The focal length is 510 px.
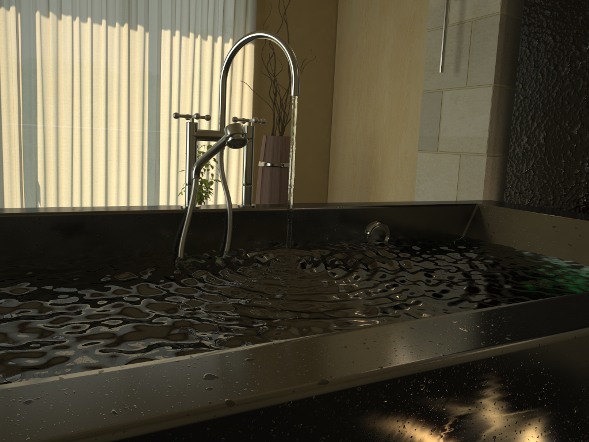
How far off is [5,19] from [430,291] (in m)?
2.95

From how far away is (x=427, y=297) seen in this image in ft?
3.36

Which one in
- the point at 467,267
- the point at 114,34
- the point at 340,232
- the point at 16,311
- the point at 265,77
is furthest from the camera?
the point at 265,77

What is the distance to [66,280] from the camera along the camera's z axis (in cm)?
104

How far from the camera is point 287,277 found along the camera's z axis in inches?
44.8

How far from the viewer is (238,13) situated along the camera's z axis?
3535 millimetres

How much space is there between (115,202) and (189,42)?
117cm

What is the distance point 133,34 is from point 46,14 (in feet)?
1.64

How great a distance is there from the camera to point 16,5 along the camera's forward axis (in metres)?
2.92

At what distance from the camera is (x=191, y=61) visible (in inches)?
136

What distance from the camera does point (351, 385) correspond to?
402mm

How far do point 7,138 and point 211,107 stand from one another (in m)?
1.27

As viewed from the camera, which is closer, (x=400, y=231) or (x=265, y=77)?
(x=400, y=231)

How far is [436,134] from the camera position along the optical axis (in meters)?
2.60

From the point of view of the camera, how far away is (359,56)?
12.2 feet

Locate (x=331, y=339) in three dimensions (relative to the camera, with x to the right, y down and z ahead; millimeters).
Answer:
(35, 120, 482)

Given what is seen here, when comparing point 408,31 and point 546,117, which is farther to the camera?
point 408,31

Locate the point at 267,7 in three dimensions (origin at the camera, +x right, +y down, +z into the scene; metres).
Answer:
(-0.20, -1.48, 3.68)

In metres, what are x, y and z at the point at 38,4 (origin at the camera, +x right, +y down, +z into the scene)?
(-1.49, -1.22, 2.98)

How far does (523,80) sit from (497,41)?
228 millimetres

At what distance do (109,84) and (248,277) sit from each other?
253 cm

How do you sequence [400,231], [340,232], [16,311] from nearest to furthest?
[16,311]
[340,232]
[400,231]
